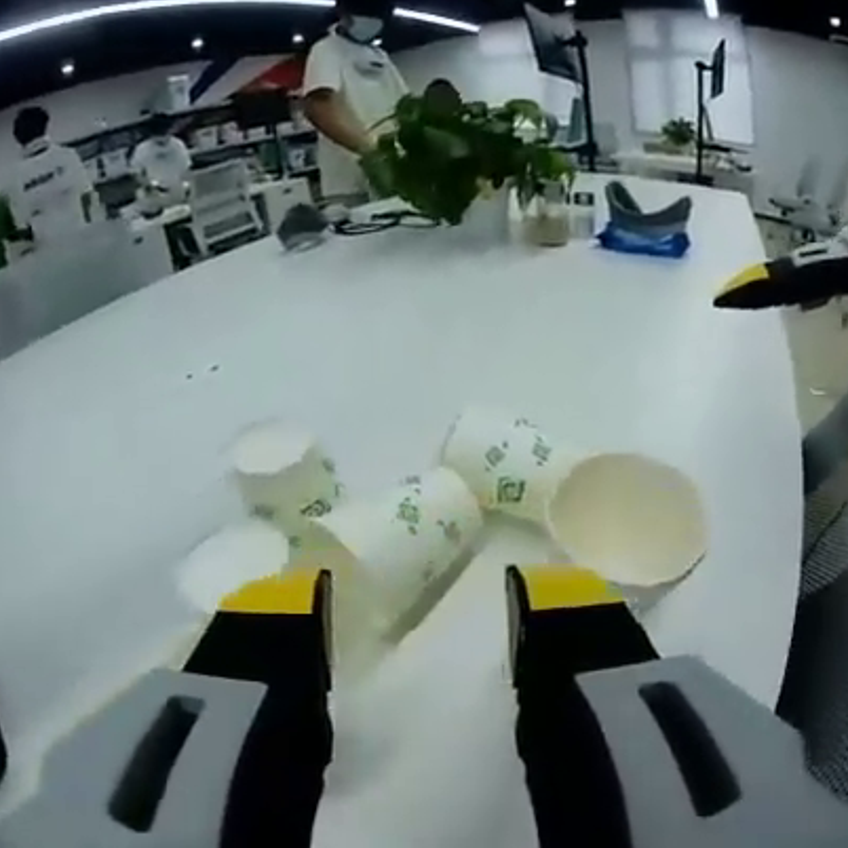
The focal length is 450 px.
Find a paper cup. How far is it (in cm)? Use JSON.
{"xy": [513, 467], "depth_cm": 24.7}
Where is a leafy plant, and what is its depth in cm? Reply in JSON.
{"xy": [448, 150], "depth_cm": 69.2}
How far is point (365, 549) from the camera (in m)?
0.191
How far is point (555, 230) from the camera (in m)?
0.789
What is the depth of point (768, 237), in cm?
321.4
